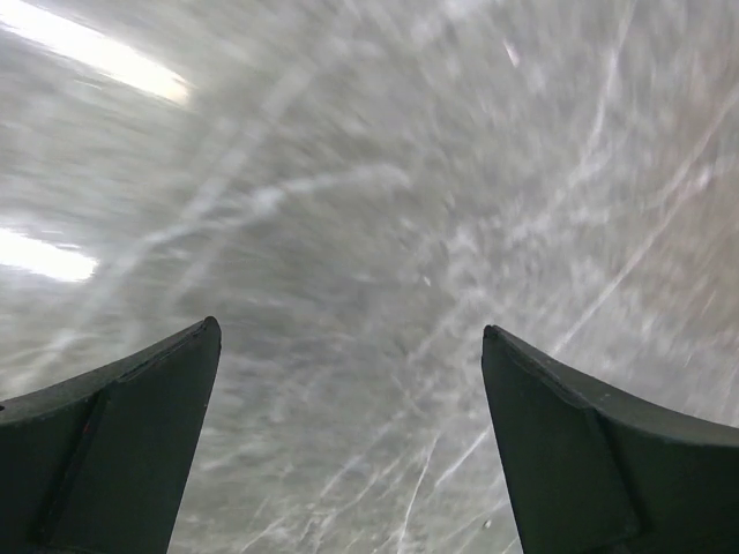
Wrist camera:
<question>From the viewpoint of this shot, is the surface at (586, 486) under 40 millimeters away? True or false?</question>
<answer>false</answer>
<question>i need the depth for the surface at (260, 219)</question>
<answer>258 millimeters</answer>
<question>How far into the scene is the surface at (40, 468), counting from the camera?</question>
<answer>69 millimeters</answer>
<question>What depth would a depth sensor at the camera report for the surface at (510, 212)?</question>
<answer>323 millimeters</answer>
